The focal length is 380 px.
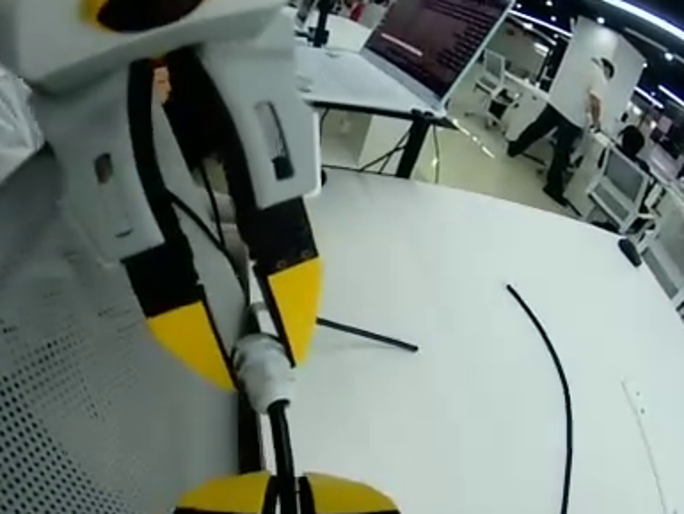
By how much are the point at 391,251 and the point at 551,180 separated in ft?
11.90

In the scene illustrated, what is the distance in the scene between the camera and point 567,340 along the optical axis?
488mm

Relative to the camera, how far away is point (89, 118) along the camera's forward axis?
87mm

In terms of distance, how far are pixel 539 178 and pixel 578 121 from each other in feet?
2.68

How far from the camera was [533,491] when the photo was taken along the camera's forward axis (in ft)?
0.97

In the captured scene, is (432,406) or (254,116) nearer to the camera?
(254,116)

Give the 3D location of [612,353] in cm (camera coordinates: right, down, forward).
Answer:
(47.5, 14.1, 50.9)

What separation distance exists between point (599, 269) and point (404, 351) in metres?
0.63

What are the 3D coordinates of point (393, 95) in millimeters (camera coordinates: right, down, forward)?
(90, -268, 576)

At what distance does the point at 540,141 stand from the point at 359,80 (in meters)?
4.06

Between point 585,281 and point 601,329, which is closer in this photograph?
point 601,329

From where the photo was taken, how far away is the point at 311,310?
13.2 centimetres

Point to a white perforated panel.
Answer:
(9, 468)

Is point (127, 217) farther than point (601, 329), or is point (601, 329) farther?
point (601, 329)

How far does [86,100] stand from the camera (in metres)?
0.08

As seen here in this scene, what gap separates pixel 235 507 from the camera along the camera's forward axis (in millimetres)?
75

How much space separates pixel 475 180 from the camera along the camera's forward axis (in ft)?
9.58

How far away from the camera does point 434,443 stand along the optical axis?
1.027ft
